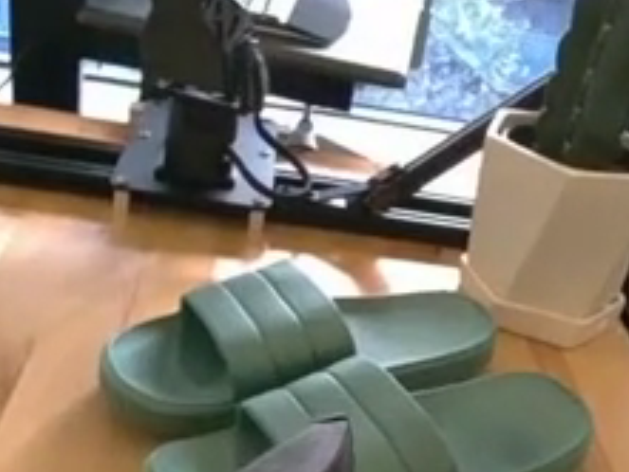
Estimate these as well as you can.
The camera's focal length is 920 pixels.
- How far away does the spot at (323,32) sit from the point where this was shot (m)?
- I'd estimate 1.036 metres.
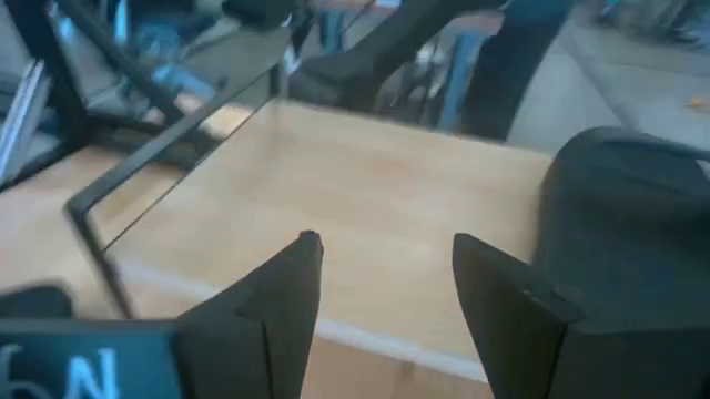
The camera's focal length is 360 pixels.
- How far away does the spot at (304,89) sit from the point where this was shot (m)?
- I'd estimate 0.333 metres.
